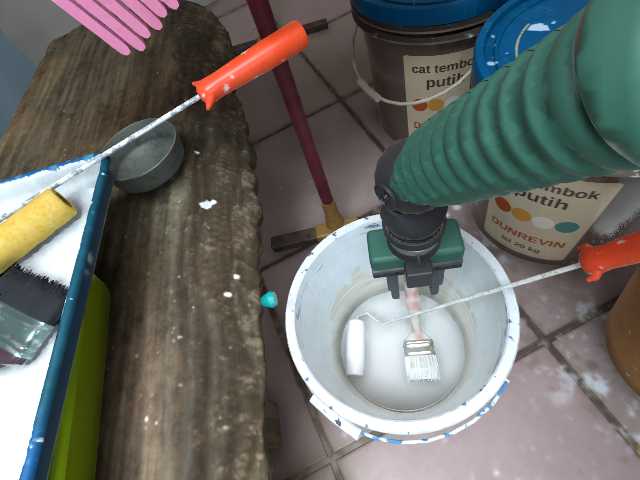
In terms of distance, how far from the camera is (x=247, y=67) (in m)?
0.41

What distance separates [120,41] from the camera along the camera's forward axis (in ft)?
1.15

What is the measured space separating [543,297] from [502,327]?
0.26m

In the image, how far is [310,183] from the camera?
36.76 inches

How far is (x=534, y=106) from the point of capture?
0.16 metres

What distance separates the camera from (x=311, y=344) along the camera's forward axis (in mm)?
551

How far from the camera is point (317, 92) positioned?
43.87 inches

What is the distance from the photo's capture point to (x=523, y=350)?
0.63 m

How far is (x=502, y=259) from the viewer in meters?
0.72

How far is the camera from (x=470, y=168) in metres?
0.22

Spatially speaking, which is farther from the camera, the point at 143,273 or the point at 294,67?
the point at 294,67

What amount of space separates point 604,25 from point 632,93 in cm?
2.5

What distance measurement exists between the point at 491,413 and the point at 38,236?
0.67 m

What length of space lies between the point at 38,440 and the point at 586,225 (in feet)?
2.28

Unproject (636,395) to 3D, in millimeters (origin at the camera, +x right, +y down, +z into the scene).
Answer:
(483, 237, 563)

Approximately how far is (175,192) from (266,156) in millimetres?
523

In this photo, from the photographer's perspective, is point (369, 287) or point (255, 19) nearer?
point (255, 19)

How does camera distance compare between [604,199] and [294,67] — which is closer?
[604,199]

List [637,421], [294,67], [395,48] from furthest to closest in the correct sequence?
1. [294,67]
2. [395,48]
3. [637,421]

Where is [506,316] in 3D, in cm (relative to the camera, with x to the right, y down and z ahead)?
(23.3, 9.6, 46.0)

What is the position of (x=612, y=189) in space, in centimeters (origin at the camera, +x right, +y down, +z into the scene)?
(38.0, -6.6, 47.9)

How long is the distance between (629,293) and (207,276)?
57.0 centimetres

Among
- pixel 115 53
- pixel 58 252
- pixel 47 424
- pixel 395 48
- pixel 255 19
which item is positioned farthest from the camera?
pixel 115 53
